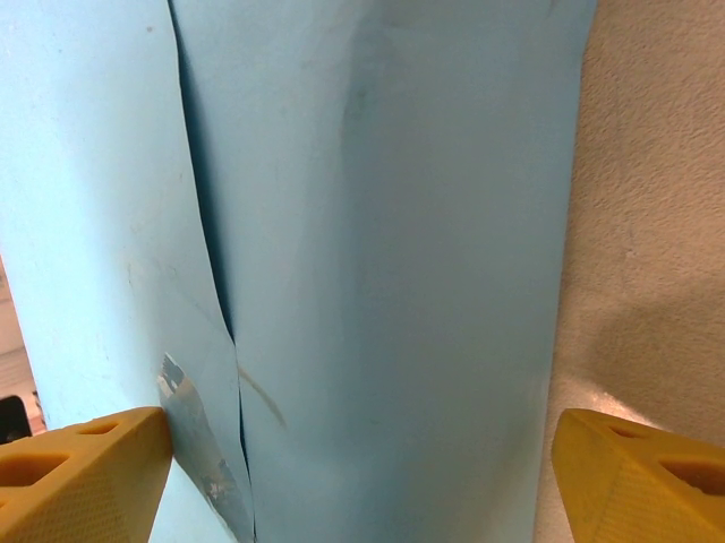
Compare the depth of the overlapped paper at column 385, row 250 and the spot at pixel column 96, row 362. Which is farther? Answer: the spot at pixel column 96, row 362
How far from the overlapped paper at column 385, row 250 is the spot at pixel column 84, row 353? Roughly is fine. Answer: 0.10 m
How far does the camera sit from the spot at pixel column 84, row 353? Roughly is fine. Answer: 0.12 m
